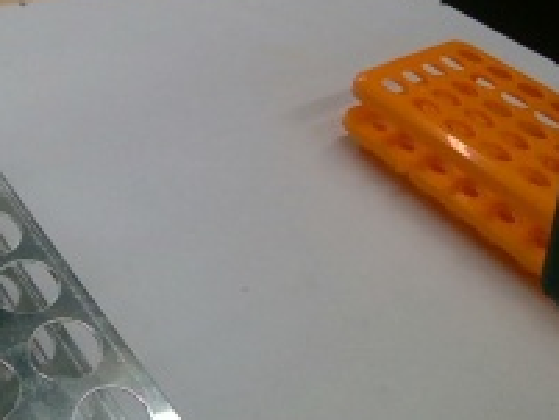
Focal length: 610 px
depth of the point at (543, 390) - 29.6 cm
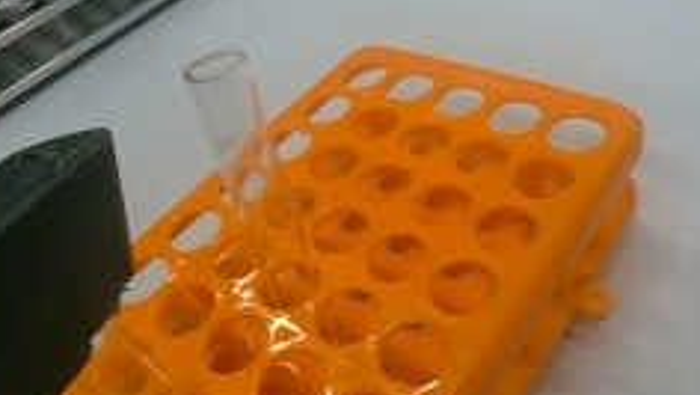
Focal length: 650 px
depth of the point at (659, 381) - 19.0 cm
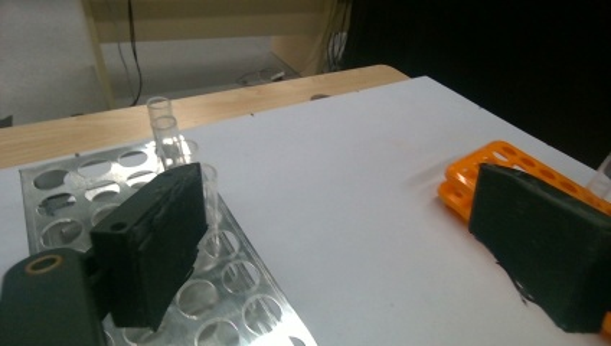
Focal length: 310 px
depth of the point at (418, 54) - 134.6 cm
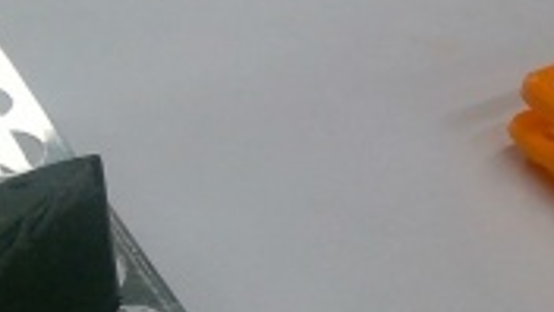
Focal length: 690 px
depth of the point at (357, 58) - 41.3 cm
